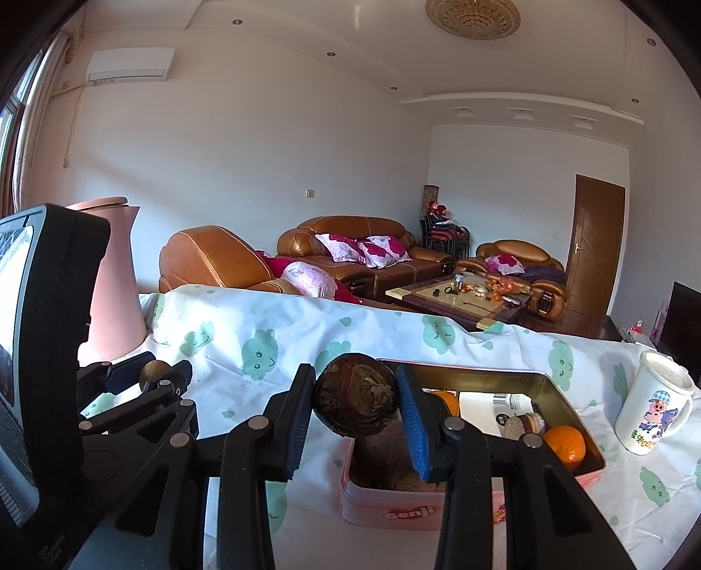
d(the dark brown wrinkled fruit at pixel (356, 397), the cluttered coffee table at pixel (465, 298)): 1781 millimetres
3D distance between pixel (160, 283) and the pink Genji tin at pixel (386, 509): 2197 millimetres
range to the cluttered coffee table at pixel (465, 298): 1720 millimetres
